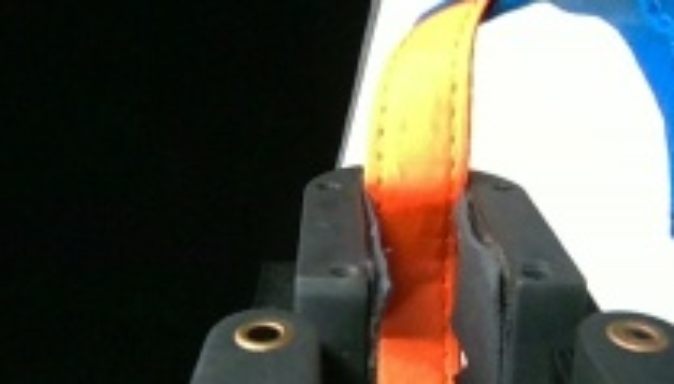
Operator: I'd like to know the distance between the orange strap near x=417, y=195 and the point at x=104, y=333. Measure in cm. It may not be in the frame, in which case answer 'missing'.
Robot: 118.5 cm
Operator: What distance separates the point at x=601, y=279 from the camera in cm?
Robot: 42.2 cm
